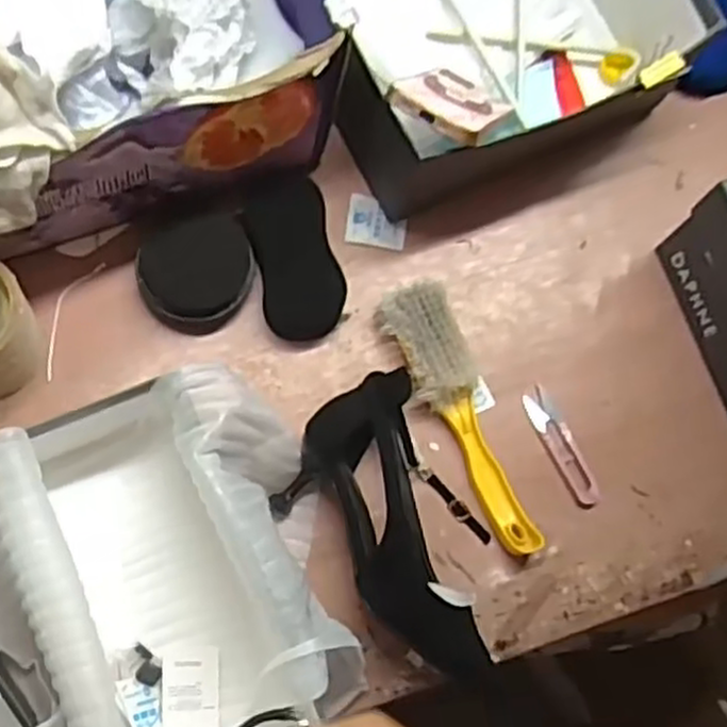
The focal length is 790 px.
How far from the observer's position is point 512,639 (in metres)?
0.615

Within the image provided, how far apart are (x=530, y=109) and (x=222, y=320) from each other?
1.009ft

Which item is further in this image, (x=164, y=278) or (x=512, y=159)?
(x=512, y=159)

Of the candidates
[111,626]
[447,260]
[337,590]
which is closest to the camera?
[111,626]

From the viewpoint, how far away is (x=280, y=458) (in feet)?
1.928

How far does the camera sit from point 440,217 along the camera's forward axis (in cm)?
71.6

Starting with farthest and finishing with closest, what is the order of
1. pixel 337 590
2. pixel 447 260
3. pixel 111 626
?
1. pixel 447 260
2. pixel 337 590
3. pixel 111 626

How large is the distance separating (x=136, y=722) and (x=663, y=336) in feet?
1.716

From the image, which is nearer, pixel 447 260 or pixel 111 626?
pixel 111 626

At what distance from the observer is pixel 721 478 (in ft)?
2.245

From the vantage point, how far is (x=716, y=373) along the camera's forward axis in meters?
0.707

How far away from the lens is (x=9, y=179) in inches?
20.54

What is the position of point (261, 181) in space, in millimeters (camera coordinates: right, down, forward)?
(-89, -141, 679)

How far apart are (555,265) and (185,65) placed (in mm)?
339

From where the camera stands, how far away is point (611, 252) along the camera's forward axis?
73.9cm

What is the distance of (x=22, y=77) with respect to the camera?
1.723 feet

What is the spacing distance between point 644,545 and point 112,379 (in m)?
0.444

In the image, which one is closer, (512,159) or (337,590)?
(337,590)

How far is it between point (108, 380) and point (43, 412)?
0.195ft

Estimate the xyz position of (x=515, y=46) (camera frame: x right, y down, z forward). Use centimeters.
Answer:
(11.4, -24.8, 75.1)

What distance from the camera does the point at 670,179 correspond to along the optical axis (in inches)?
30.06

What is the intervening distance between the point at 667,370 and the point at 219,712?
17.86 inches

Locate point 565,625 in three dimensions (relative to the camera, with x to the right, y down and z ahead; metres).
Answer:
(0.153, 0.207, 0.621)
